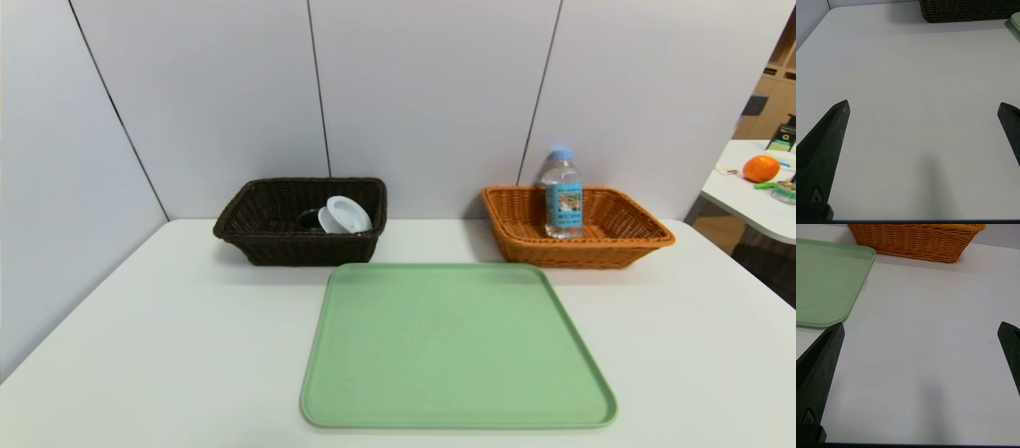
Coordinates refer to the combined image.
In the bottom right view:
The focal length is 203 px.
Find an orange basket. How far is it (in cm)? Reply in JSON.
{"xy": [916, 241], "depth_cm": 41.0}
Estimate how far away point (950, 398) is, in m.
0.202
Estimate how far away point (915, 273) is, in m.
0.394
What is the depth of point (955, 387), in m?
0.212
